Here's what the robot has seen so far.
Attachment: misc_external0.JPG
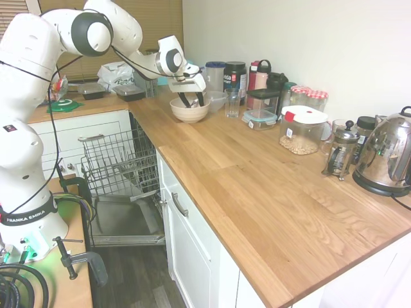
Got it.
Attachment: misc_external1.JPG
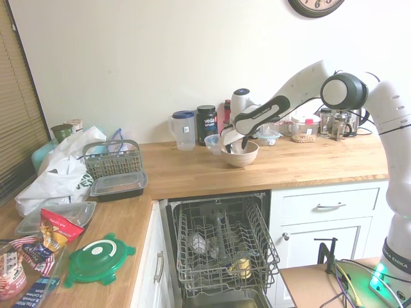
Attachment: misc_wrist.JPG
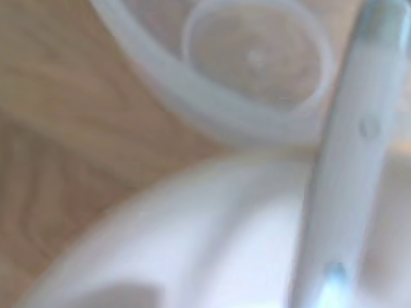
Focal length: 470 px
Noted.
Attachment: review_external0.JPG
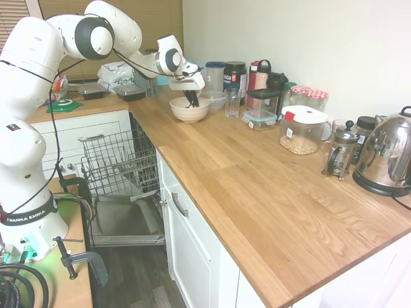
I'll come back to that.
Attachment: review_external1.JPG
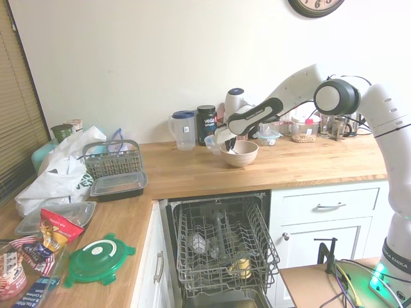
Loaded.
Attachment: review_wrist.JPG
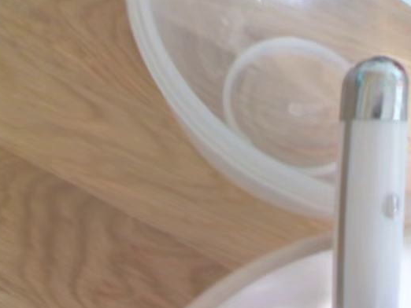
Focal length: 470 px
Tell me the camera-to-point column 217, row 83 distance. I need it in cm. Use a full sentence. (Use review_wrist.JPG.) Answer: Along the camera's viewing axis, point column 217, row 83 is 26.1 centimetres out.
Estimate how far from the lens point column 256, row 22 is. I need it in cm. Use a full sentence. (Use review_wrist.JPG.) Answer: Point column 256, row 22 sits 28.0 centimetres from the camera.
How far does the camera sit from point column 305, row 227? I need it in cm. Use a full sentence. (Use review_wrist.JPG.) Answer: Point column 305, row 227 has a depth from the camera of 23.6 centimetres.
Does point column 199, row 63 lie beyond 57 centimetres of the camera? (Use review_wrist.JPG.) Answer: No.
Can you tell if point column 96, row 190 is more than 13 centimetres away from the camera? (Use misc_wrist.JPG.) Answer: Yes.
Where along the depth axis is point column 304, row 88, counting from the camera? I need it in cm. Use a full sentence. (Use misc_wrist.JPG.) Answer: Relative to the camera, point column 304, row 88 sits at a depth of 25.9 centimetres.
